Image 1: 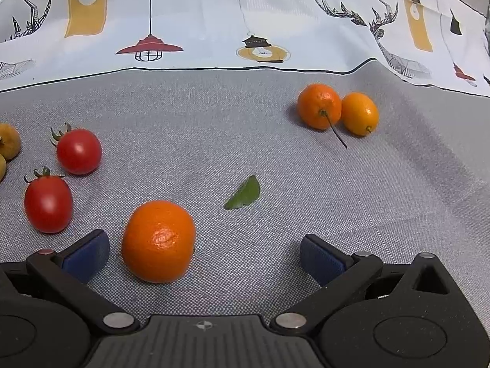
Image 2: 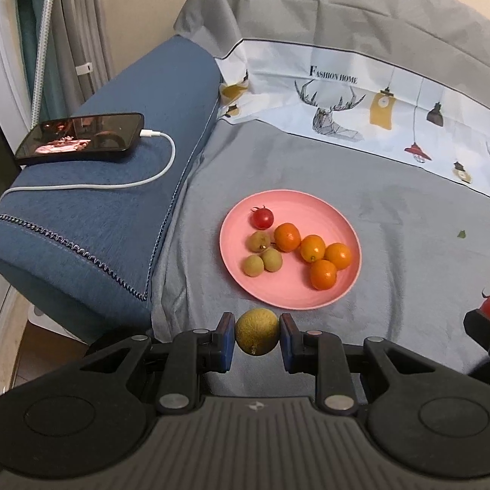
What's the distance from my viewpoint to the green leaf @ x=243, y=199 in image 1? 17.5 cm
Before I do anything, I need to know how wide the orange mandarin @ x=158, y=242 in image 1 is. 3.2 cm
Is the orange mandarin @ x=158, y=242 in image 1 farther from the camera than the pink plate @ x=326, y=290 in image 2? No
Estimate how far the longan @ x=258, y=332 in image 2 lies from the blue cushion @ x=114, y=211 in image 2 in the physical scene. 20.5 cm
